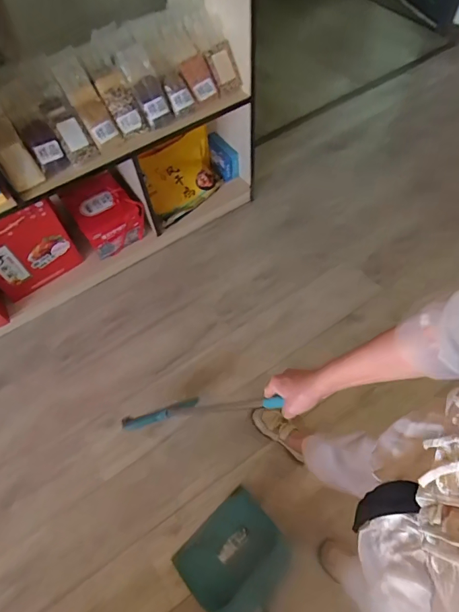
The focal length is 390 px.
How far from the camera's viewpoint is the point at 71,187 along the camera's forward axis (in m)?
1.629

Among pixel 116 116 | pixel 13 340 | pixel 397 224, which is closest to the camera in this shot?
pixel 116 116

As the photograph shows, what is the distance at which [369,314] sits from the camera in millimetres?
1752

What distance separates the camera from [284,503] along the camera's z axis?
3.878 feet

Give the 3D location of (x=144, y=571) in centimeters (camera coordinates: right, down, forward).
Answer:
(-24.2, 75.4, 111.3)

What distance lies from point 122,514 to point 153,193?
1.265m

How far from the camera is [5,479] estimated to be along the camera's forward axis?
1247 mm

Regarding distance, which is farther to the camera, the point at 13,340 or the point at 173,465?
the point at 13,340

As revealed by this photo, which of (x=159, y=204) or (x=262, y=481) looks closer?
(x=262, y=481)

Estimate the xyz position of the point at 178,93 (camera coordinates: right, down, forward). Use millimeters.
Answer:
(-183, -754, 1390)

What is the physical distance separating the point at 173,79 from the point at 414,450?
4.625 ft

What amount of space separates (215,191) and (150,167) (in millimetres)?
324

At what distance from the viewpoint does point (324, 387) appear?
540 millimetres

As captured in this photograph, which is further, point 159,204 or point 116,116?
point 159,204

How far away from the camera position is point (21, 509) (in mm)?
1204

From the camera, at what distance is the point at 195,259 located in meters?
1.883

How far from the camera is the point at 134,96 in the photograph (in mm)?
1342

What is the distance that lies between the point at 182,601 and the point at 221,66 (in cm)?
170.2

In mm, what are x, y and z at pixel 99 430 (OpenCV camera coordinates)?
(-427, 411, 1290)

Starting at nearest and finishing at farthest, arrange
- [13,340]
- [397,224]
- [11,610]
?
[11,610], [13,340], [397,224]

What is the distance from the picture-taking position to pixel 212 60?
1396 mm

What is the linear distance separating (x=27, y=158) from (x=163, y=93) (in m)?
0.512

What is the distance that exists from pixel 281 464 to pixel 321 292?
75.5cm
